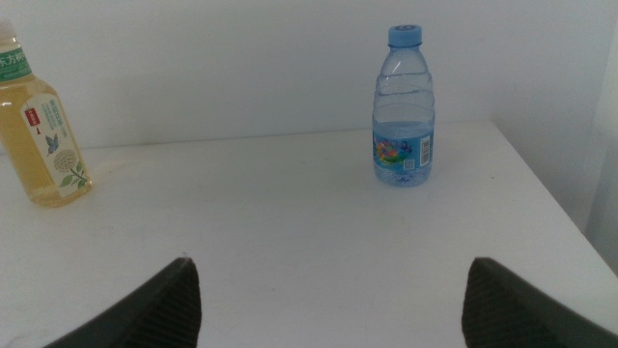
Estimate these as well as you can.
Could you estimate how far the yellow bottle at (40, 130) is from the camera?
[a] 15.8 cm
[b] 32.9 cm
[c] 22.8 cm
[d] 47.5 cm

[d] 47.5 cm

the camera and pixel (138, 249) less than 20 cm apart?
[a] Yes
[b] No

[b] No

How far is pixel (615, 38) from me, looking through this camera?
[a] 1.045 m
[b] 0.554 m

[b] 0.554 m

